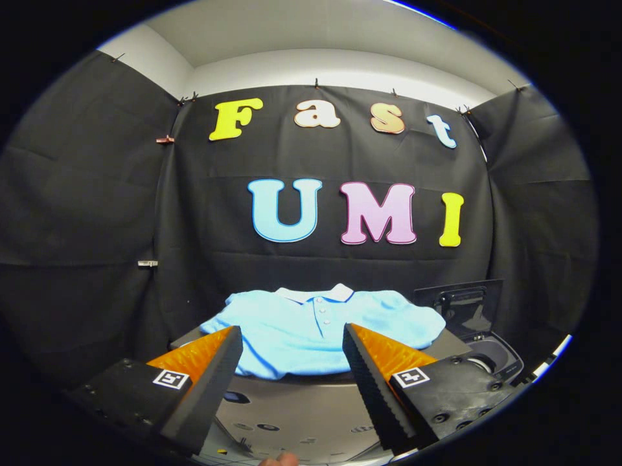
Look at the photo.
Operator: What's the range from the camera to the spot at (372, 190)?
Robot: 94.2 cm
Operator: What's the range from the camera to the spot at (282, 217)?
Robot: 91.9 cm
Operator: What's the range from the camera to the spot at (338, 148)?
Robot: 95.3 cm
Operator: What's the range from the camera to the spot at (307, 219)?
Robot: 92.3 cm
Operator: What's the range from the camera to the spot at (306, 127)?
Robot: 95.3 cm
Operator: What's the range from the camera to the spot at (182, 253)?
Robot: 89.1 cm
